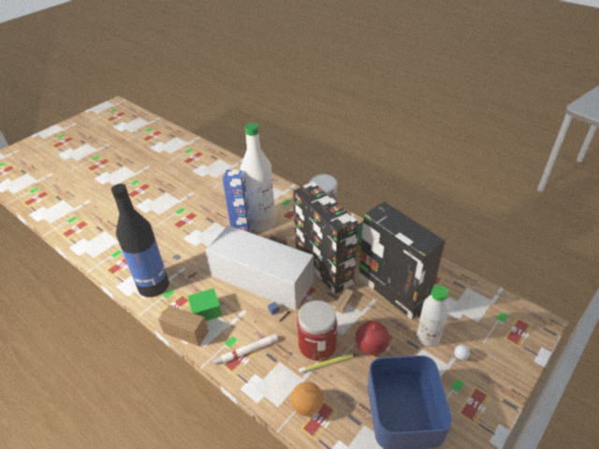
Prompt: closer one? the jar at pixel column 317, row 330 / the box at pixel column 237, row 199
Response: jar

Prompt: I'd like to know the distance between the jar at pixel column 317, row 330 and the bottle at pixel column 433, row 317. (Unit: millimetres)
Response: 233

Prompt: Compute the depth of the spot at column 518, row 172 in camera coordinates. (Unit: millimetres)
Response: 2575

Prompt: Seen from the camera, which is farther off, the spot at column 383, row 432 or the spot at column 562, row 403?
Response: spot at column 562, row 403

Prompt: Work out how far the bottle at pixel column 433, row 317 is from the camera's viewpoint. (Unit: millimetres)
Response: 971

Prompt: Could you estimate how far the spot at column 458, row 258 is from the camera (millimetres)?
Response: 2139

